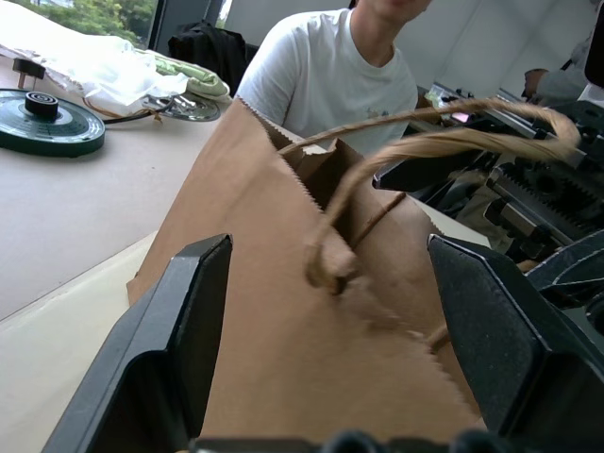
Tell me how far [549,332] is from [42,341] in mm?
236

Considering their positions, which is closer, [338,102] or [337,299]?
[337,299]

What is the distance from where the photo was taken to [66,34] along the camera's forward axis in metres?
0.52

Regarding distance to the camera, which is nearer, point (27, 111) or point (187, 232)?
point (187, 232)

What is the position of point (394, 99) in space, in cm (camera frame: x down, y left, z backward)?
(-33.0, -23.8, -95.4)

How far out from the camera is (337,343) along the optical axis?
3.99 inches

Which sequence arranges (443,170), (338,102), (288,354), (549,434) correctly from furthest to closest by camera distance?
(338,102)
(443,170)
(288,354)
(549,434)

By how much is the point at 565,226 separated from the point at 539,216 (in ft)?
0.03

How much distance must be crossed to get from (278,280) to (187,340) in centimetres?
5.7

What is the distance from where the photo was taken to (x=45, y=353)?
0.647ft

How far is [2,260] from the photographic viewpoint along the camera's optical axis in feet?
0.77

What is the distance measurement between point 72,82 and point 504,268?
0.51 meters

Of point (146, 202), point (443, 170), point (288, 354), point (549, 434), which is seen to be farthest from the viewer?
point (146, 202)

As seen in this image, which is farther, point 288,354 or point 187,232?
point 187,232

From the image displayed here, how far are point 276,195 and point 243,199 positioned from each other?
24 mm

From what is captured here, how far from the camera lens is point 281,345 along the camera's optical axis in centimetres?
11.4

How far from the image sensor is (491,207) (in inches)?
7.22

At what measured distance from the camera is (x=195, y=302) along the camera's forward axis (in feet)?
0.23

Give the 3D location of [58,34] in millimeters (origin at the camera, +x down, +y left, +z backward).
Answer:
(-266, 334, -503)

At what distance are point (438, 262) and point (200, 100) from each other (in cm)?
65.3

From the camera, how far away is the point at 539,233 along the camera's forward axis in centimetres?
15.3

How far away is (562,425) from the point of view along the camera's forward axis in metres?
0.06

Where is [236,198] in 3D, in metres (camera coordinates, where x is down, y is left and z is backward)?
(-0.013, 0.029, -0.162)
